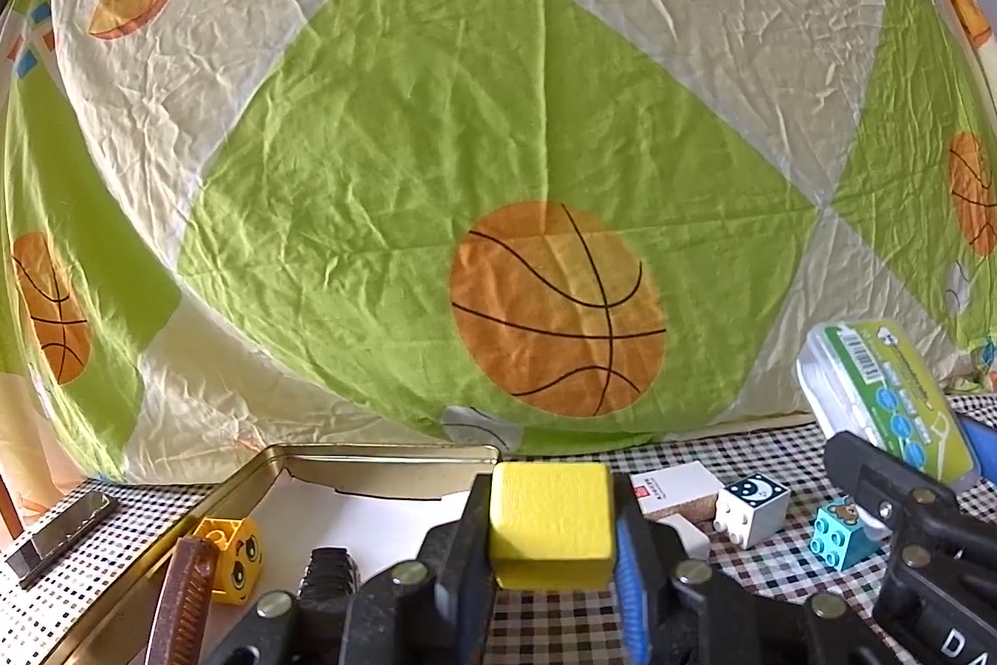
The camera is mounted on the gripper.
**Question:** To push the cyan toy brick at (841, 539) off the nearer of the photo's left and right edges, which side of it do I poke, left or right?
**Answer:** left

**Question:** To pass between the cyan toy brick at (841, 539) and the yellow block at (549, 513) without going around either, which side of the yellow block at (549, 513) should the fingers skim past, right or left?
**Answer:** right

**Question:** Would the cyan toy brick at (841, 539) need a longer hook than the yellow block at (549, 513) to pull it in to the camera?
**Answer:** yes

